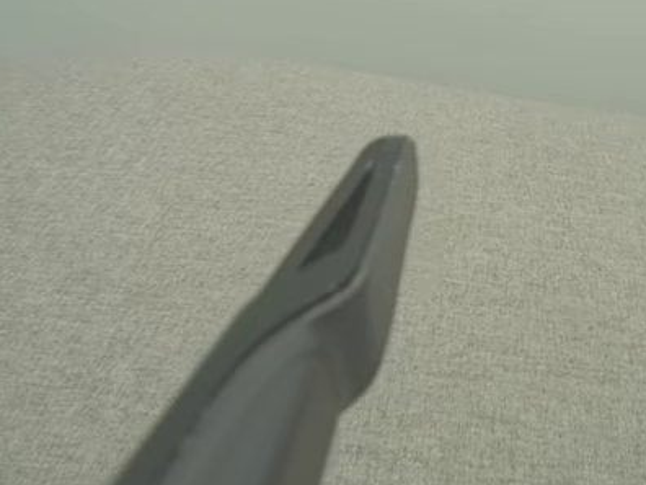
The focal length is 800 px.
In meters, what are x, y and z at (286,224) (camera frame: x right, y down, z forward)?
(-0.014, -0.008, 0.350)

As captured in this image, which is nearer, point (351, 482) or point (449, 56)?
point (351, 482)

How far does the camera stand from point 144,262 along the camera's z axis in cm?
33.3

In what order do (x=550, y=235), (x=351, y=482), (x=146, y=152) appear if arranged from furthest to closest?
1. (x=146, y=152)
2. (x=550, y=235)
3. (x=351, y=482)

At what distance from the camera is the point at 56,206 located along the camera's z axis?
366 mm

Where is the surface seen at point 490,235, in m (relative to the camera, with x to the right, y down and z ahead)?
(0.071, -0.002, 0.343)

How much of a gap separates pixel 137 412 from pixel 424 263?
115mm

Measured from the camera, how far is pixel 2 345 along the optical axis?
0.995ft

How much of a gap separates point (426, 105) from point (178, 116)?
0.130 meters

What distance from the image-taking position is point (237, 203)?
14.30 inches

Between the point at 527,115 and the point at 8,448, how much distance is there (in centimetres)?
30.2

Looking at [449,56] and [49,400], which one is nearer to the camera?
[49,400]

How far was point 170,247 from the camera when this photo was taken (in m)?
0.341

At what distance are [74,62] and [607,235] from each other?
1.019ft

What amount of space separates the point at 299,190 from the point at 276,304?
11.38 inches

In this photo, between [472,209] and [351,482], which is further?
[472,209]

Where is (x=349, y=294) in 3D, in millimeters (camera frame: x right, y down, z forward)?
(3, 5, 83)

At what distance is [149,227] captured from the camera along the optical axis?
350mm

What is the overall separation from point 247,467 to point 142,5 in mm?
816

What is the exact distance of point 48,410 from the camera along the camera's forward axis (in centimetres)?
28.0

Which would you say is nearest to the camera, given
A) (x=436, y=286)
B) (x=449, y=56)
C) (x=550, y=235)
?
(x=436, y=286)

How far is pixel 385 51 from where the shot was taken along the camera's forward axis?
793mm

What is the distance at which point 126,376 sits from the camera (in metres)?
0.289
